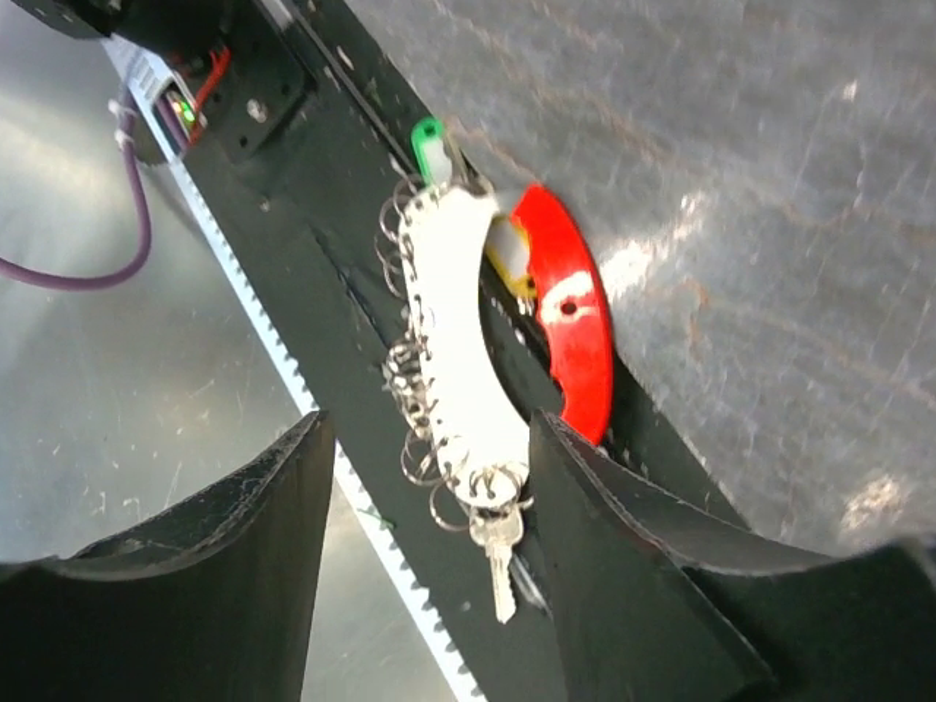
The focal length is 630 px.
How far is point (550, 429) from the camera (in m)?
0.128
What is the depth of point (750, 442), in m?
0.238
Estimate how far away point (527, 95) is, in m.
0.290
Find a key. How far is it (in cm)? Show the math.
Pixel: (495, 533)
Edges: (495, 518), (516, 609)
Size in the image = √((516 − 495)² + (609 − 518)²) = 93 px
Real size ≈ 4.1 cm
Distance from the camera = focal length × real size / size in the image = 630 × 4.1 / 93 = 27.8 cm
